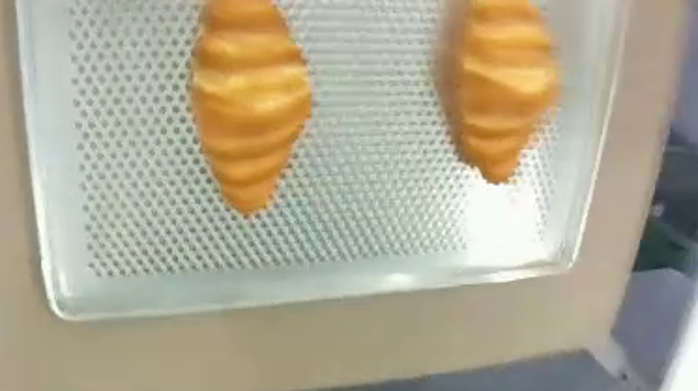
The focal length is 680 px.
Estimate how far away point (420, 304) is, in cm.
51.8
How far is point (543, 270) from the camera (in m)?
0.52
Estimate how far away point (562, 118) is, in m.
0.47
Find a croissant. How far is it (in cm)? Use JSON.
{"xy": [249, 86], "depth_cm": 36.5}
